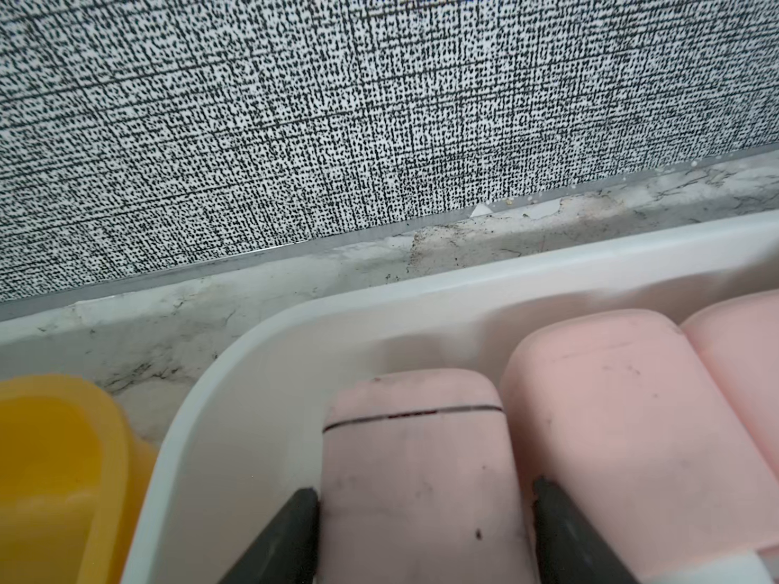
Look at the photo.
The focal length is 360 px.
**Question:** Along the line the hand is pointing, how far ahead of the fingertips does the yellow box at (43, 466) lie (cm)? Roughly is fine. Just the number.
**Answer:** 5

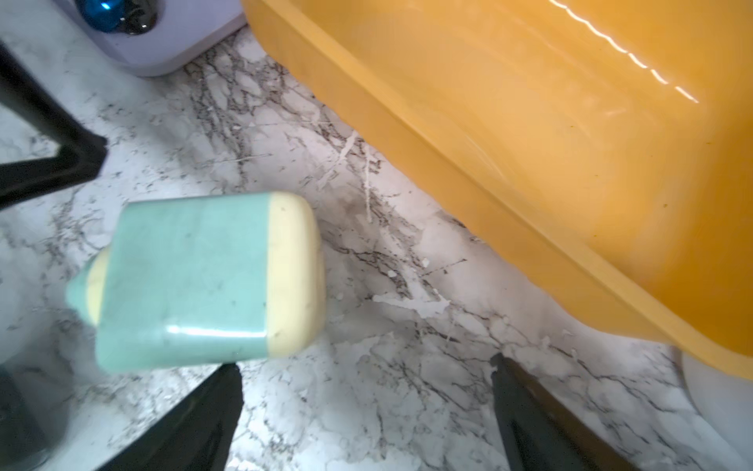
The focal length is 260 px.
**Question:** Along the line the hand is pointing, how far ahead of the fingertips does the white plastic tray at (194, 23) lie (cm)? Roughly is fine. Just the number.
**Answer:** 19

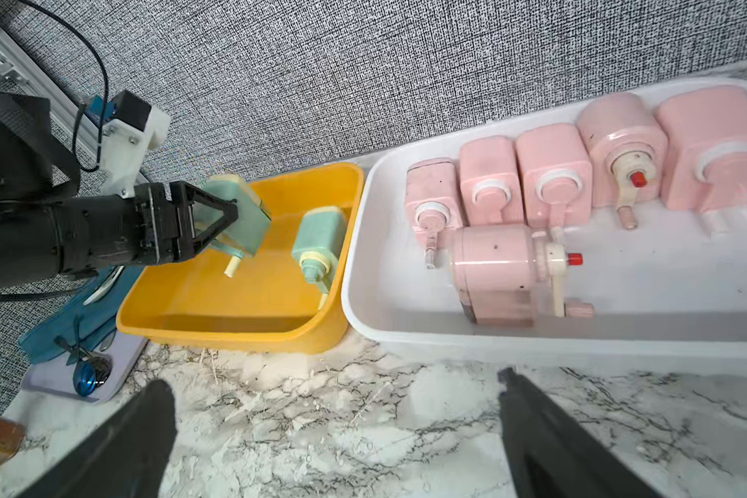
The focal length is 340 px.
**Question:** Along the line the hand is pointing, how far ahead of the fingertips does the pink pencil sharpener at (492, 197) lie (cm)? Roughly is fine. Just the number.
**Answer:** 24

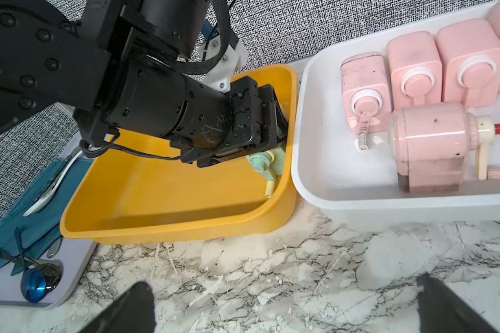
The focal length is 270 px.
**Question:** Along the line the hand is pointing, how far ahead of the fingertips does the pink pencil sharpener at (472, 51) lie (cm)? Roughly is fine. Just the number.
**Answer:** 24

